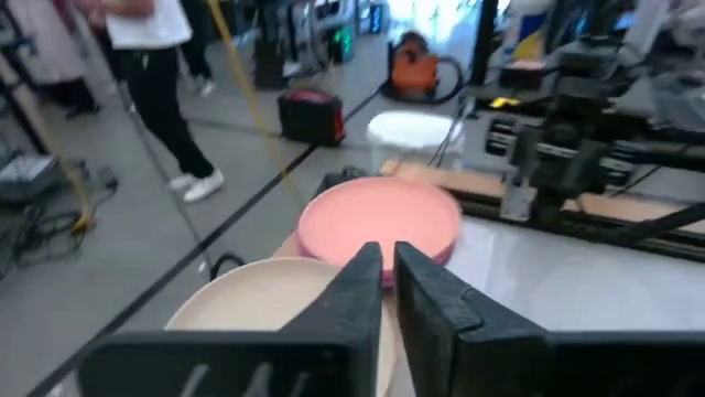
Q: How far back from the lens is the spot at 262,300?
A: The estimated depth of the spot at 262,300 from the camera is 0.373m.
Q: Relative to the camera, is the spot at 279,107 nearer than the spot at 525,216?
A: no
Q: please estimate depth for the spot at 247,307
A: Relative to the camera, the spot at 247,307 sits at a depth of 0.368m.
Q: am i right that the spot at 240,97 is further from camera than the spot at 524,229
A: yes
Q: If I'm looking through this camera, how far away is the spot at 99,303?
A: In this image, the depth of the spot at 99,303 is roughly 1.675m.
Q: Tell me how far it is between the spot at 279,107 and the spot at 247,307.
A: The distance of the spot at 279,107 from the spot at 247,307 is about 2.608m.
